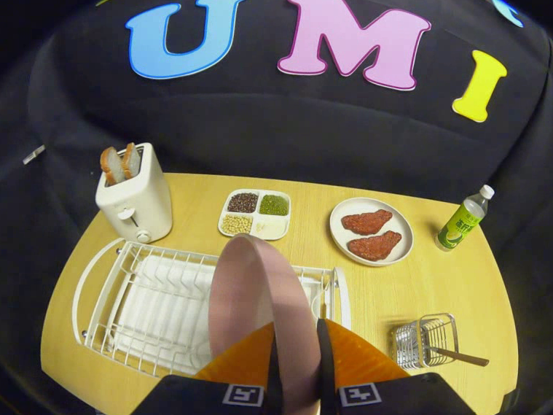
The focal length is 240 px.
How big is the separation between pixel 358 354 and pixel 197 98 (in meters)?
0.666

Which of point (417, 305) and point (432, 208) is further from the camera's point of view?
point (432, 208)

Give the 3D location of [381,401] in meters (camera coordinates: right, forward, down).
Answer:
(0.031, 0.045, 0.070)

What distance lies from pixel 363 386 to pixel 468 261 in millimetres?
598

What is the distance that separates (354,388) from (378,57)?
654mm

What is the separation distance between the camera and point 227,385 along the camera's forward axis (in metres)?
0.060

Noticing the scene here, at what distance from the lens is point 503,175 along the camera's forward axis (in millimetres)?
643

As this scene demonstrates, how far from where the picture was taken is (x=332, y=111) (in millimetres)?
566

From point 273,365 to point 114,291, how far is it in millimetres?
453

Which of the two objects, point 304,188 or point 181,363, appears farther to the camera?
point 304,188

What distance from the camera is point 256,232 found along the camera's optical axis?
50.2 centimetres

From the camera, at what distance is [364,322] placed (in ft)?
1.139

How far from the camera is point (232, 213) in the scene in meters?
0.541

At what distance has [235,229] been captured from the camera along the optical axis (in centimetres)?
50.5

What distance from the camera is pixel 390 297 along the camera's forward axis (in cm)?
38.5

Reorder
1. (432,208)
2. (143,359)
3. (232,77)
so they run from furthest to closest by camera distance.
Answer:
(432,208) > (232,77) > (143,359)

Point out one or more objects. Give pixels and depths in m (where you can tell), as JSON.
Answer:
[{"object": "small wire basket", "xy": [423, 338]}, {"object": "bottle", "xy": [463, 219], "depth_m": 0.407}, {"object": "wooden table", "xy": [445, 285], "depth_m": 0.397}, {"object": "pink plate", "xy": [255, 293]}, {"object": "white wire dish rack", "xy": [124, 300]}]

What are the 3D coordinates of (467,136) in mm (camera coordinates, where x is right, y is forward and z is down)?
(598, 556, -290)
